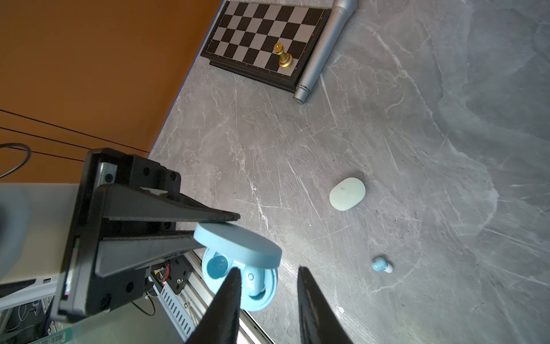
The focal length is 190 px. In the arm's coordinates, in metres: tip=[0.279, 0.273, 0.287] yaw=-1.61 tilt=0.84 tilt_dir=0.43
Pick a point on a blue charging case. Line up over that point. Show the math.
Blue charging case: at (239, 248)
Going straight down, the gripper lands at: (279, 269)
Gap right in the picture: about -0.017 m
Gap up in the picture: about 0.010 m
Picture right, in the arm's axes = (cos(yaw), sin(yaw)) = (cos(-1.61), sin(-1.61)) = (-0.039, -0.999)
Picture up, in the arm's axes = (-sin(yaw), cos(yaw)) = (0.999, -0.039)
Move = gap right * picture right + gap up * picture up = -0.017 * (-0.039, -0.999) + 0.010 * (0.999, -0.039) = (0.011, 0.017) m
Target = tip + move = (0.279, 0.273) + (0.011, 0.017) = (0.290, 0.290) m
Length of the move = sqrt(0.011^2 + 0.017^2) = 0.02025 m
Lined up already (within 0.02 m)? 0.02025 >= 0.02, so no
